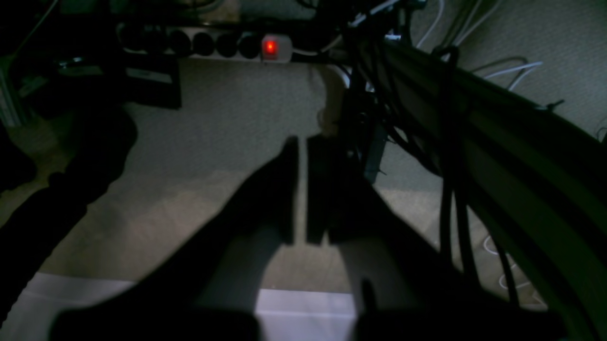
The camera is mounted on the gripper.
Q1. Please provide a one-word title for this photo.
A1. Cables

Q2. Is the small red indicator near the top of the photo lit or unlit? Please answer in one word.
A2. Lit

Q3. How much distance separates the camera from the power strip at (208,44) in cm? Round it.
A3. Looks like 47 centimetres.

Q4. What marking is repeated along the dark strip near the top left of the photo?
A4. A row of round, dark socket-like circles runs along the strip.

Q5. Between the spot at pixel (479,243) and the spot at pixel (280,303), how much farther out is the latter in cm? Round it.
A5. Something like 15 centimetres.

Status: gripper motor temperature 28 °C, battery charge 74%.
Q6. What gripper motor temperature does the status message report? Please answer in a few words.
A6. 28 °C

